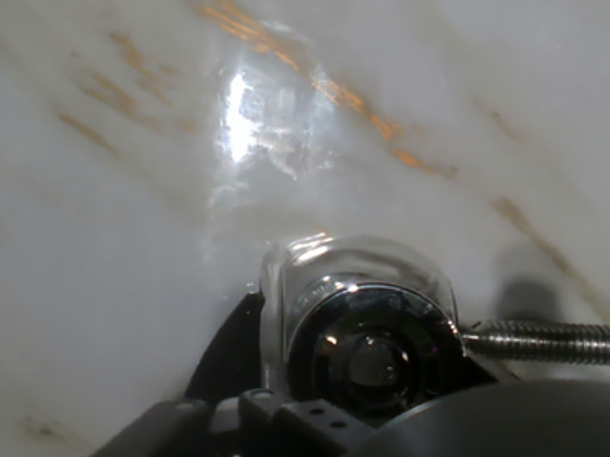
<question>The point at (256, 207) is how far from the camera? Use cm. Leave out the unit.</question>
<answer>28.6</answer>
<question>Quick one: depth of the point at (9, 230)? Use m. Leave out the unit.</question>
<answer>0.280</answer>
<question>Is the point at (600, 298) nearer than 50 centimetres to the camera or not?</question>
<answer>Yes</answer>
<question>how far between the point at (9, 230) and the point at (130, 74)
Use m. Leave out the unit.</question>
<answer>0.082</answer>
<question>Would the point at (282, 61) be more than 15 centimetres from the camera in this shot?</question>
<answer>Yes</answer>
